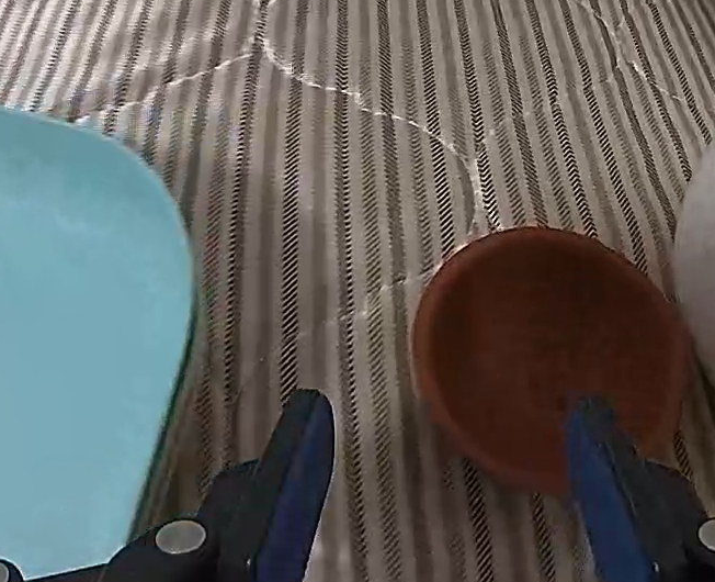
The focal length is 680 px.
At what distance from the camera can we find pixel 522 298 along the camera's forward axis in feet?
0.585

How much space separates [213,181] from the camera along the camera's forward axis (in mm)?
208

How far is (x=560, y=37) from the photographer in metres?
0.253

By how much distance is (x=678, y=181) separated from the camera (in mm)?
223

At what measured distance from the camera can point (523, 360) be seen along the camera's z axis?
17.7 cm

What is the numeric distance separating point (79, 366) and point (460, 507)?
0.338 ft

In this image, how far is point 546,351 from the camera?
177 mm

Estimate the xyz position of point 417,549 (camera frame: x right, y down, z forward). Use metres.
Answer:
(0.014, 0.066, 0.163)

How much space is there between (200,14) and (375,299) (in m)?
0.136

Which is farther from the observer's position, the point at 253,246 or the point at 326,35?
the point at 326,35

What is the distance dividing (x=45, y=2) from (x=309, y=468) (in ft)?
0.772

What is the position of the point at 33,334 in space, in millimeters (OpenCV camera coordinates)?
(-86, 12, 163)

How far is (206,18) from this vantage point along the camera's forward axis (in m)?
0.242

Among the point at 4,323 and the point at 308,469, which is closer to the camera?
the point at 308,469

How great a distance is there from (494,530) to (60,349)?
120 millimetres

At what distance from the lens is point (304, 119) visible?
0.222m

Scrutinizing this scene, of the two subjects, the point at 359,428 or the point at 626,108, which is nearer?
the point at 359,428
